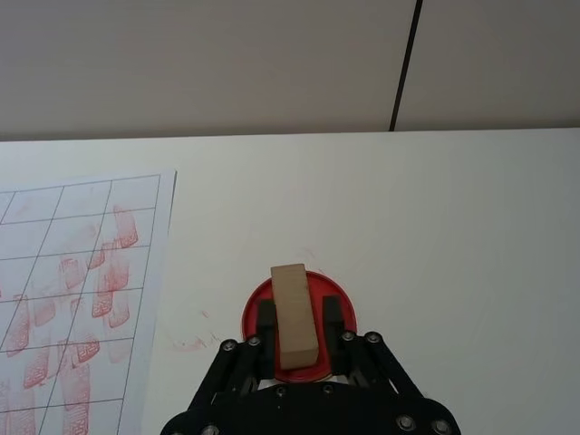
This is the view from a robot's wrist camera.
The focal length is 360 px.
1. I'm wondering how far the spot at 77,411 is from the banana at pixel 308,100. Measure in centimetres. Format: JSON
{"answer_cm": null}
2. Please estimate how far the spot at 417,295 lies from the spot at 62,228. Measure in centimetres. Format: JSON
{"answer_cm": 25.9}
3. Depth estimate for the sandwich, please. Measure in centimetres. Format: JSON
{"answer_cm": null}
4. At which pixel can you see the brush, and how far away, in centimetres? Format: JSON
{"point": null, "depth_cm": null}
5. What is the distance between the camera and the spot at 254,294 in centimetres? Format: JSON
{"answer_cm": 21.4}
